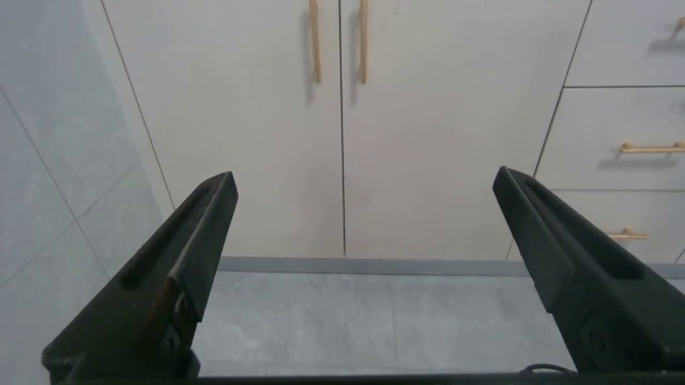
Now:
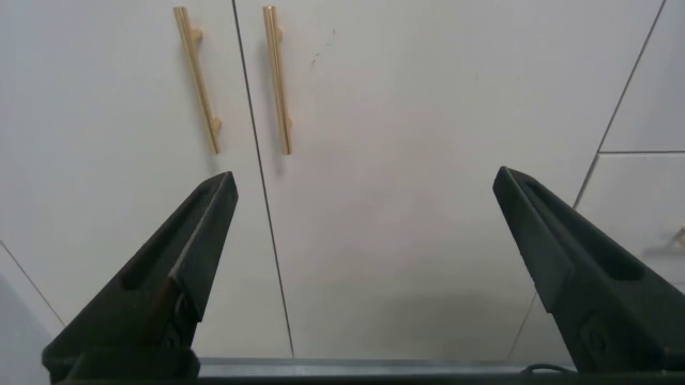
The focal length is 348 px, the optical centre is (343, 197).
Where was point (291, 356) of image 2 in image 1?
[343, 256]
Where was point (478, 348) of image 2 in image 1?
[484, 248]
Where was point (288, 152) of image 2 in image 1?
[363, 81]
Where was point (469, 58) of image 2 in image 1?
[477, 21]
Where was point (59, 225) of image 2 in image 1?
[199, 140]
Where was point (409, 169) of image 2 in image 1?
[438, 97]
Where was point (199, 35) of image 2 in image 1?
[316, 5]
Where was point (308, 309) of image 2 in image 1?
[361, 211]
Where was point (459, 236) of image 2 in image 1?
[471, 149]
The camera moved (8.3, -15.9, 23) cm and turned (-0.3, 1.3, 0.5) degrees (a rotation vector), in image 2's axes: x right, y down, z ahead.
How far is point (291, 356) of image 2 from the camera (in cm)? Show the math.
In image 1: (343, 256)
Lens distortion: small
Corrected for the turn = (343, 256) rotated by (0.3, -1.3, -0.5) degrees = (336, 254)
Disparity in y = 254 - 356 = -102 px
Pixels from centre = 254 - 197 = 57 px
Depth = (focal length * move down - pixels from centre * move ahead) / disparity = (348 * (-15.9) - 57 * 23) / (-102) = (-5533.2 - 1311) / (-102) = -6844.2 / (-102) = 67.1 cm
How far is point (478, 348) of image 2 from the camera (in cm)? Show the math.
In image 1: (484, 248)
Lens distortion: small
Corrected for the turn = (484, 248) rotated by (0.3, -1.3, -0.5) degrees = (475, 245)
Disparity in y = 245 - 348 = -103 px
Pixels from centre = 245 - 197 = 48 px
Depth = (focal length * move down - pixels from centre * move ahead) / disparity = (348 * (-15.9) - 48 * 23) / (-103) = (-5533.2 - 1104) / (-103) = -6637.2 / (-103) = 64.4 cm
